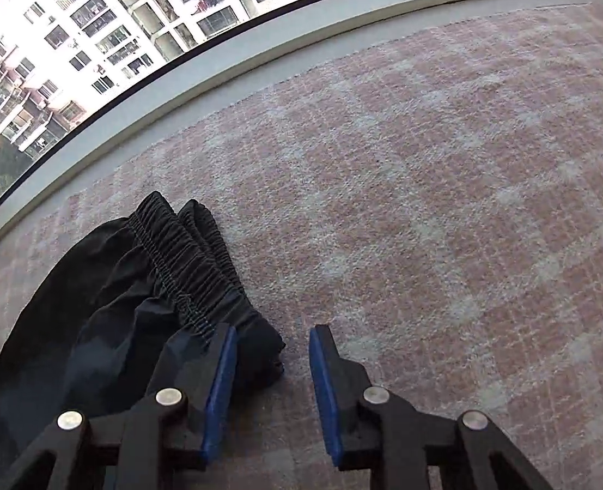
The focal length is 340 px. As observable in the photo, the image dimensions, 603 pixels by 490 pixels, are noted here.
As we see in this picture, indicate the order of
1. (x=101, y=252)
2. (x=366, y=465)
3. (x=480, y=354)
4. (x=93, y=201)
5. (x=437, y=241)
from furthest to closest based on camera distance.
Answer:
(x=93, y=201) → (x=101, y=252) → (x=437, y=241) → (x=480, y=354) → (x=366, y=465)

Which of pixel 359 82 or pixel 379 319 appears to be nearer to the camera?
pixel 379 319

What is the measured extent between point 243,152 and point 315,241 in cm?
9.3

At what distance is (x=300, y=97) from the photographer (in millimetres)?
237

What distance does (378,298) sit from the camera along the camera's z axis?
159 millimetres

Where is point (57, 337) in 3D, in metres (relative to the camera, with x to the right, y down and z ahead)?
(-0.192, 0.074, 0.207)

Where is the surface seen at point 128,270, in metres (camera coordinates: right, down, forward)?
(-0.114, 0.017, 0.200)

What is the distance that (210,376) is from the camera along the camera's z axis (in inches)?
3.39

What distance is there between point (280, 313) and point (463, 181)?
12.4 cm

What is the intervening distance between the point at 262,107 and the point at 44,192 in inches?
11.42

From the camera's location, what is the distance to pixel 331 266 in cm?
17.2

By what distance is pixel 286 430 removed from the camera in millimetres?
143

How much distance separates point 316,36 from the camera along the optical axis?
259 millimetres

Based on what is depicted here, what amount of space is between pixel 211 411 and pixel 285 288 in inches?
4.12

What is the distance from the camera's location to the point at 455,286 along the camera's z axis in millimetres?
148

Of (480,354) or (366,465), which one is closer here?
(366,465)

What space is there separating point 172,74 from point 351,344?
0.303 m

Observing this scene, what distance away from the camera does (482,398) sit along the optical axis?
0.405 ft

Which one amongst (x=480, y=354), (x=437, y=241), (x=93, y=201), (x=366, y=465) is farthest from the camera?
(x=93, y=201)

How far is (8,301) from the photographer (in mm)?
264

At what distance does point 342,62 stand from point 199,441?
0.268 m

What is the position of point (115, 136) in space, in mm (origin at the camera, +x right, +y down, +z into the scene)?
(-190, -114, 295)
